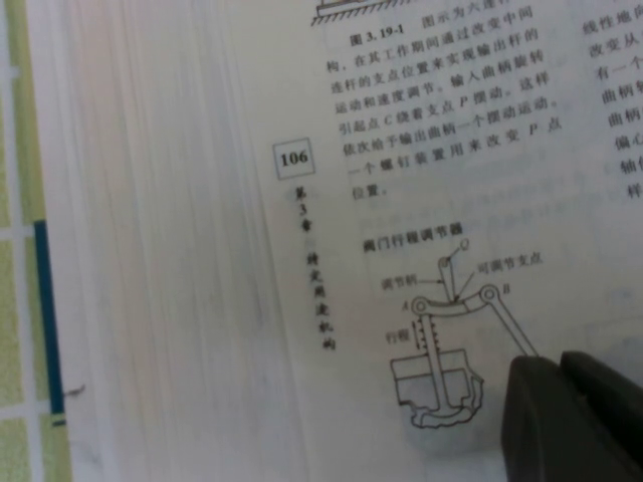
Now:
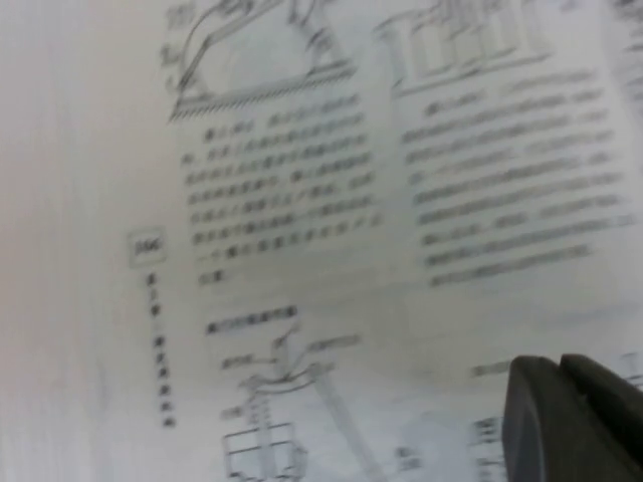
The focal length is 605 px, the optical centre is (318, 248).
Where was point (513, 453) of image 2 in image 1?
on the gripper
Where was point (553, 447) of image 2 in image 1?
on the gripper
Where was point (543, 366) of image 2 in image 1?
on the gripper
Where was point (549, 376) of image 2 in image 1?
on the gripper
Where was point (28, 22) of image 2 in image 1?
out of view
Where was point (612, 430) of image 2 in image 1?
on the gripper
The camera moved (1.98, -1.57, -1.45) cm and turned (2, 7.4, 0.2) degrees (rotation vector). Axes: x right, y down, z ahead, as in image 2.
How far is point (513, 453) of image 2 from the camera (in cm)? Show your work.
Match in image 1: it moves with the camera, so can't triangulate
Depth by eye: about 10.9 cm
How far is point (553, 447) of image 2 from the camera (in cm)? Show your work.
Match in image 1: it moves with the camera, so can't triangulate
Depth by eye: about 8.0 cm
